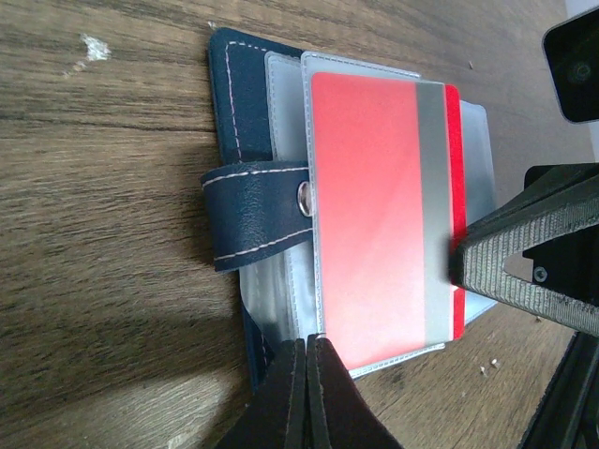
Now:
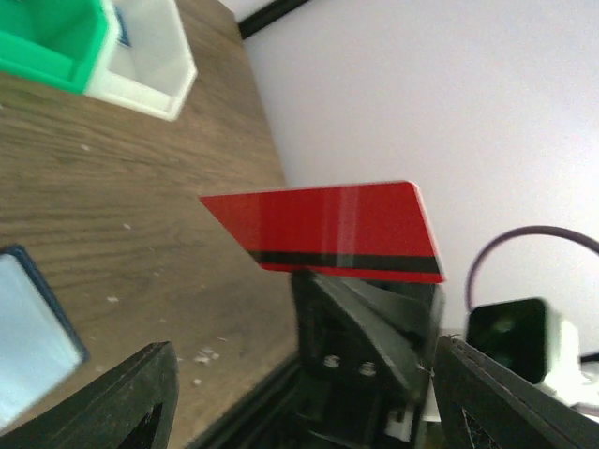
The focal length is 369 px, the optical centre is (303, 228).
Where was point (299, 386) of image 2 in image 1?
moved
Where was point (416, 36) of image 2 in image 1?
out of view
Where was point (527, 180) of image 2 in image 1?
out of view
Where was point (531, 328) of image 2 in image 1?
moved
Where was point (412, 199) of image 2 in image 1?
moved
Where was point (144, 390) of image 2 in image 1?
on the gripper
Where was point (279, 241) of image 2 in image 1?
moved
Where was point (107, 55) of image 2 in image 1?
out of view
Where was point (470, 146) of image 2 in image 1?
out of view
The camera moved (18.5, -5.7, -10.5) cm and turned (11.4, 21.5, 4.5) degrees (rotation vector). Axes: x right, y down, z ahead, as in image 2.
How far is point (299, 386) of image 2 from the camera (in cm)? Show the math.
Same point in image 1: it moved, so can't triangulate
Depth by eye: about 21.1 cm
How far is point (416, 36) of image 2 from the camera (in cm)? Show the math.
Same point in image 1: out of view, so can't triangulate
Depth by eye: about 72.4 cm
